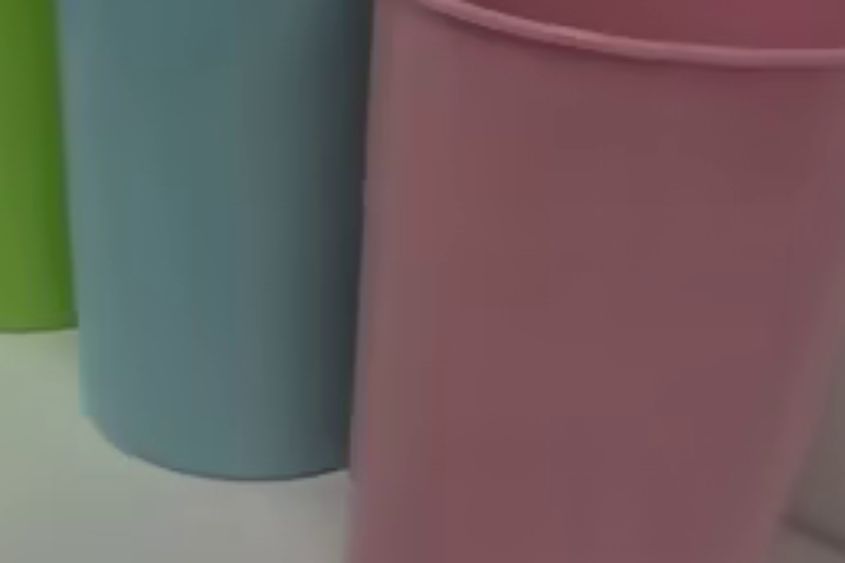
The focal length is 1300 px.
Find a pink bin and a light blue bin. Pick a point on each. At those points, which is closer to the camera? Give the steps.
Pink bin: at (614, 243), depth ≈ 32.8 cm
Light blue bin: at (214, 47), depth ≈ 42.7 cm
Comparison: 32.8 < 42.7
Answer: pink bin
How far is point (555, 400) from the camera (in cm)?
35.9
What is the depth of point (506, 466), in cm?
37.7
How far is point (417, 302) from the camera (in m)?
0.376
